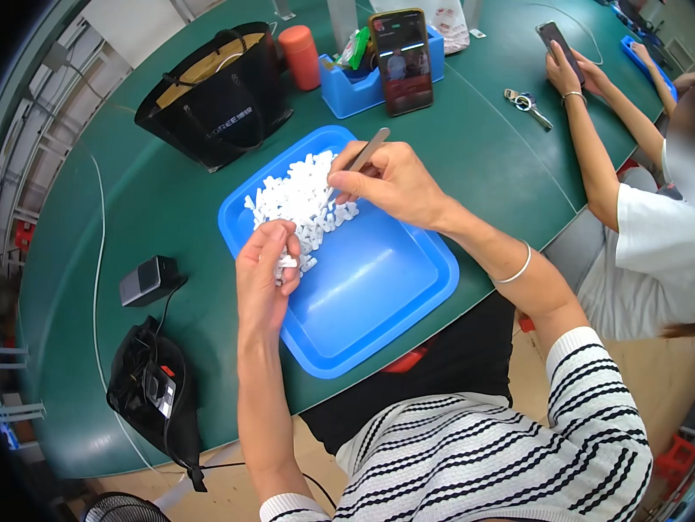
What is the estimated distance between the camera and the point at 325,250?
13.65 inches

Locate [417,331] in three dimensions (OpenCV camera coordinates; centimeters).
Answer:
(8.7, 9.0, 32.1)

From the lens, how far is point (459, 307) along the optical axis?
315 millimetres

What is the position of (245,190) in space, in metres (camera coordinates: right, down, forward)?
(-0.147, -0.099, 0.351)

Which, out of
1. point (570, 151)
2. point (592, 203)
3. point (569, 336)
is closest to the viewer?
point (569, 336)

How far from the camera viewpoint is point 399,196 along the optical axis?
0.757 feet

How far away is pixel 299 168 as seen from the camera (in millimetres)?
356

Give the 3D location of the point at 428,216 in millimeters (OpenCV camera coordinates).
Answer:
(74, -41, 238)

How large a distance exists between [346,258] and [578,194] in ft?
1.294

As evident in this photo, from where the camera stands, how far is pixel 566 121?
0.313 m

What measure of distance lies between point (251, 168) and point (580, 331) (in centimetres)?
51.6

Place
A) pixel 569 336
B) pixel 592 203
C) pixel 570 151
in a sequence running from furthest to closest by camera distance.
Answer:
pixel 570 151 → pixel 592 203 → pixel 569 336

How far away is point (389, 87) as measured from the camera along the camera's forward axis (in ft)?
1.044

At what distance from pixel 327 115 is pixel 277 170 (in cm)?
12.9

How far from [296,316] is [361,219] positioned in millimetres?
153

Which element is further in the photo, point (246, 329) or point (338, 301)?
point (338, 301)

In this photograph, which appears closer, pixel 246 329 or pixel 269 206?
pixel 246 329

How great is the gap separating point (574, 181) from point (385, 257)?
1.156ft

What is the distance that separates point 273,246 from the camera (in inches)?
10.59

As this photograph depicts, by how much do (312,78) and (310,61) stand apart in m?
0.033

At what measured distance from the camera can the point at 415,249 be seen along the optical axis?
34.6 centimetres

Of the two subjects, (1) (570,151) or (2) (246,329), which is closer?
(2) (246,329)

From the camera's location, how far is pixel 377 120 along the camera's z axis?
371mm
